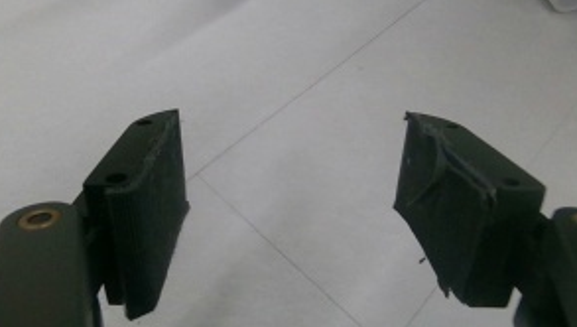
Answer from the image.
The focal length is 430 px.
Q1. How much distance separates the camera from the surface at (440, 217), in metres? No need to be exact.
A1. around 0.10 metres

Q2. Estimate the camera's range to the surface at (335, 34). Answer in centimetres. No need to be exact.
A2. around 22 centimetres

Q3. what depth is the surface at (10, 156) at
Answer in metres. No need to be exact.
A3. around 0.16 metres

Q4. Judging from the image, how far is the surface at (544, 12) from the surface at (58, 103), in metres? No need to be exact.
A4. around 0.25 metres

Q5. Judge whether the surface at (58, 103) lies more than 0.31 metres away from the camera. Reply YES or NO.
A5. NO

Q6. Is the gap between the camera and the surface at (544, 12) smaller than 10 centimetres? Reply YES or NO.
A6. NO

